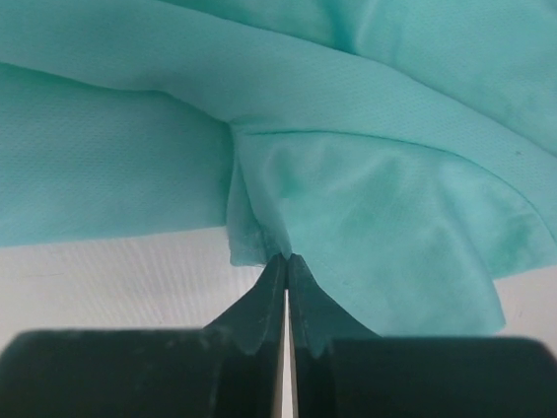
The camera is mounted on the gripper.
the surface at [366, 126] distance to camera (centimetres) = 13.7
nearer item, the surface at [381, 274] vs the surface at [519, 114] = surface at [519, 114]
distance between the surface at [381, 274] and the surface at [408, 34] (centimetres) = 10.4
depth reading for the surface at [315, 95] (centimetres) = 12.9
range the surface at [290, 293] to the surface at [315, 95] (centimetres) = 6.6
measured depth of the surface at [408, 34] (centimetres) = 12.8
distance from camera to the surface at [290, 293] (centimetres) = 10.5
